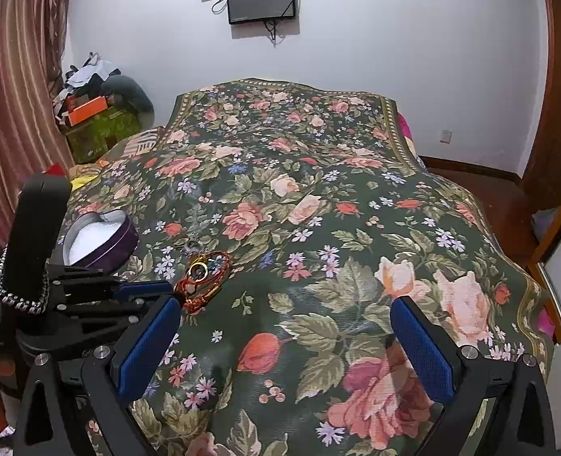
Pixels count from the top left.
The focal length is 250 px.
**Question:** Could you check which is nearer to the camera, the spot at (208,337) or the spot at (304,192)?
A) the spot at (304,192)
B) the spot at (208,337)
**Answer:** B

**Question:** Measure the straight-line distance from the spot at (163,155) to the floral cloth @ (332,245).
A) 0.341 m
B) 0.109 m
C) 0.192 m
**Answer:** A

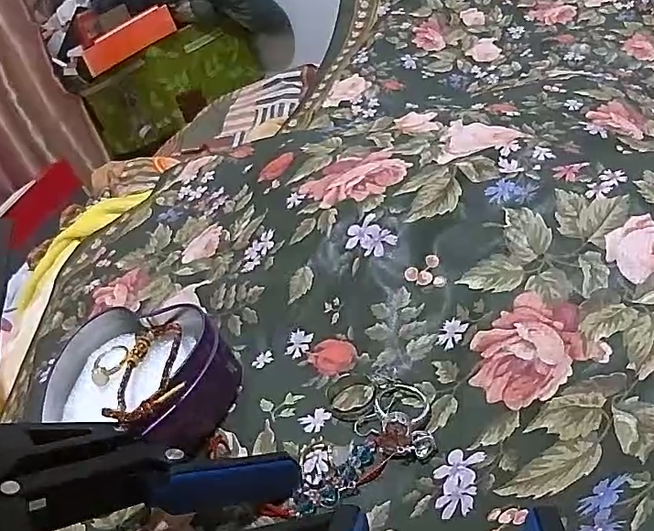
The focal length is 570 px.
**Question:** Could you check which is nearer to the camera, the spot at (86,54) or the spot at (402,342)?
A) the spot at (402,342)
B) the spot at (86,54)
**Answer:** A

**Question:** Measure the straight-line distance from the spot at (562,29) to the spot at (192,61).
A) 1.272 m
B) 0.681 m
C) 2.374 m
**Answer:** A

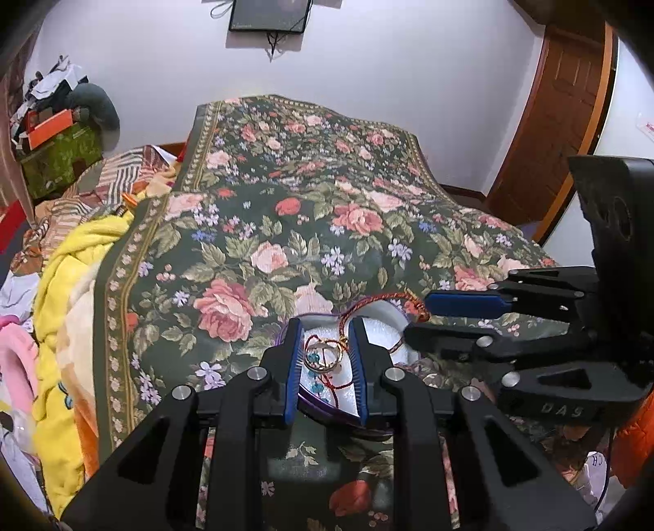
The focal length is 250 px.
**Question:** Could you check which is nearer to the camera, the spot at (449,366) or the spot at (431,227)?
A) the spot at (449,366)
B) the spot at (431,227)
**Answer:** A

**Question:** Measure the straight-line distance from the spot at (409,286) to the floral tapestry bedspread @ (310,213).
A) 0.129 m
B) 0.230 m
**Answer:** A

